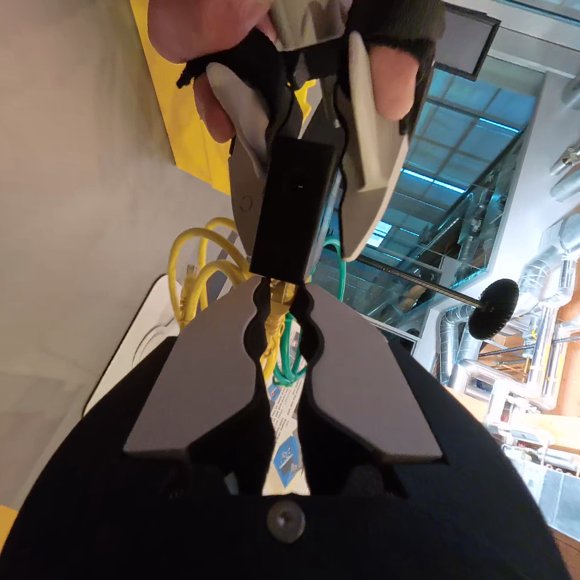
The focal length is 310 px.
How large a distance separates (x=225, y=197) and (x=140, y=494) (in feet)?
1.81

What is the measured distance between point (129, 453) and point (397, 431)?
56 mm

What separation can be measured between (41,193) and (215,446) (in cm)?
26.2

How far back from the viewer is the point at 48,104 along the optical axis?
218mm

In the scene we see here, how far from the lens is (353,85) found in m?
0.11

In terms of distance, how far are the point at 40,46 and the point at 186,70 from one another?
0.483ft

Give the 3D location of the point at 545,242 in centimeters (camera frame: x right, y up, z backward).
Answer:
(259.9, 45.8, -324.7)

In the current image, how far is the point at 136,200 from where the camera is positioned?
0.34m

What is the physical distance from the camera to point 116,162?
0.29 metres

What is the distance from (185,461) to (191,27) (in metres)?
0.14

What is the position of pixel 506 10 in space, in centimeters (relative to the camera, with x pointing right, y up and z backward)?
(258.8, 332.1, -401.1)

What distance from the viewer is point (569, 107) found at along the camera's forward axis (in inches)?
154.73

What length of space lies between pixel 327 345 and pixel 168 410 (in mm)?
46

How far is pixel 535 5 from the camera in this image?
393.3cm

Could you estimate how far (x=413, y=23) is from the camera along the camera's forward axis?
0.11 metres

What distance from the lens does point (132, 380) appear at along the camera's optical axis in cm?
7.6

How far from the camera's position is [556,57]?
4.03 metres

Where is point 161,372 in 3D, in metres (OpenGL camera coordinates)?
(-0.034, -0.022, -0.079)
